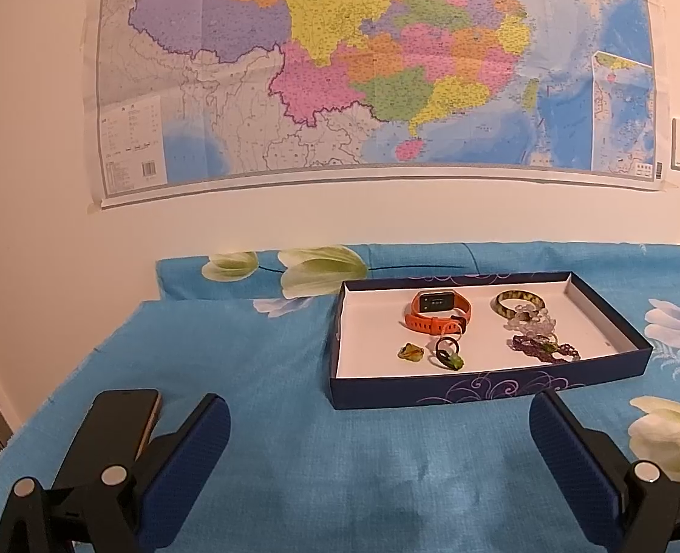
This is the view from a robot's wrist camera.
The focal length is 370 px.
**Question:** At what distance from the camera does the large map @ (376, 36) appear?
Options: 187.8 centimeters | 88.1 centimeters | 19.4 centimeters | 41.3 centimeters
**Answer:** 41.3 centimeters

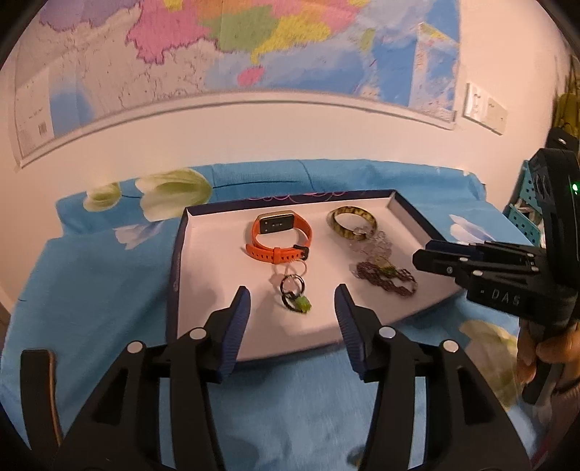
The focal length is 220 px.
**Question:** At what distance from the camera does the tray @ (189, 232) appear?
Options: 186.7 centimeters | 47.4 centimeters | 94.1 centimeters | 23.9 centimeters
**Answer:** 23.9 centimeters

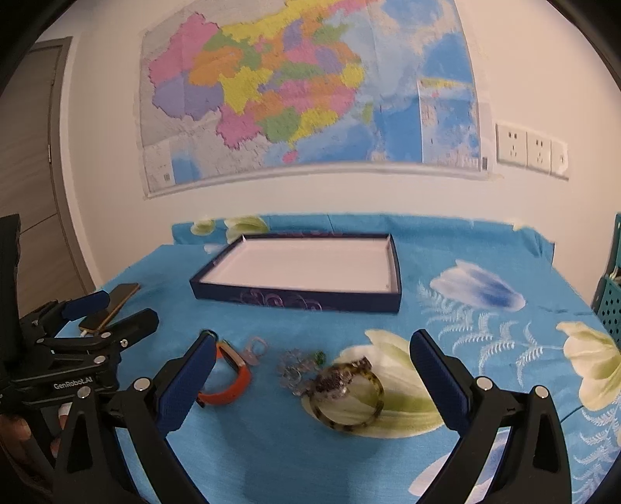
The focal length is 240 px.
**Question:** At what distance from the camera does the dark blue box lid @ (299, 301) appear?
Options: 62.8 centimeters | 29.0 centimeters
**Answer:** 29.0 centimeters

